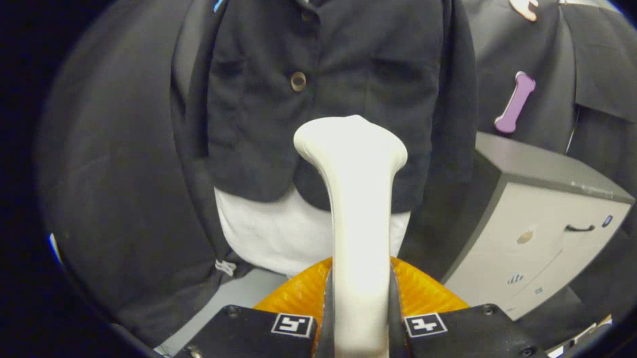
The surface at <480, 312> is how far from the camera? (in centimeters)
5.2
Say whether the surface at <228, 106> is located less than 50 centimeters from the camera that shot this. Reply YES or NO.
YES
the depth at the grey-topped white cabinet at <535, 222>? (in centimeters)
22.0
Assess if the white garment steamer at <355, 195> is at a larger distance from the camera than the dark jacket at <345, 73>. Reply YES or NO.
NO
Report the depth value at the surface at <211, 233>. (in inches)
43.4
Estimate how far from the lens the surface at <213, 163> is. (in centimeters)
32.5
